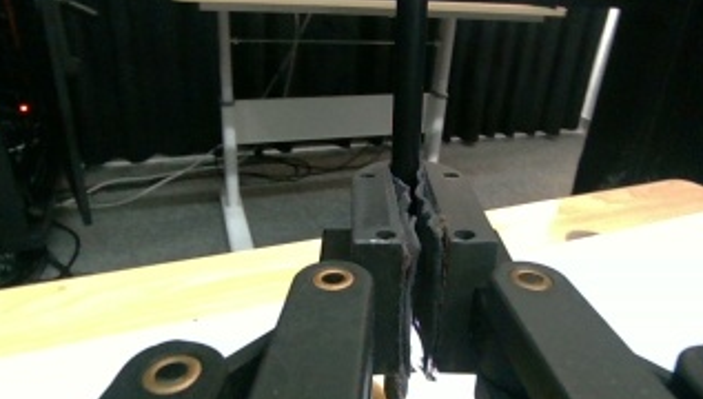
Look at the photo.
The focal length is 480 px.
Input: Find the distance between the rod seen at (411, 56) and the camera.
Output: 4.1 inches
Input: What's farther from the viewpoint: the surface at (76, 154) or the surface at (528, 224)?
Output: the surface at (76, 154)
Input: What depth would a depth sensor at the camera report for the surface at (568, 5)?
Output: 44.2 inches
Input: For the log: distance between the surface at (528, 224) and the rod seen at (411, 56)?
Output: 15.7 inches
